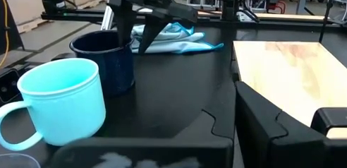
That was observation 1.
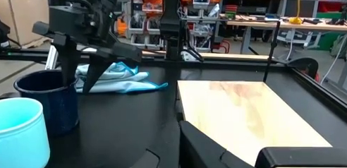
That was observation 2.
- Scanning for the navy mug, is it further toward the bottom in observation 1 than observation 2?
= no
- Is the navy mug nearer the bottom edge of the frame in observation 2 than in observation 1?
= yes
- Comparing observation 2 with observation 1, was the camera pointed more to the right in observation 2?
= yes
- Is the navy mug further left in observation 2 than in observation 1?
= yes
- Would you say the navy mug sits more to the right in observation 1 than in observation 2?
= yes
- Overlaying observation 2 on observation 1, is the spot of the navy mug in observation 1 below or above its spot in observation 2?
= above
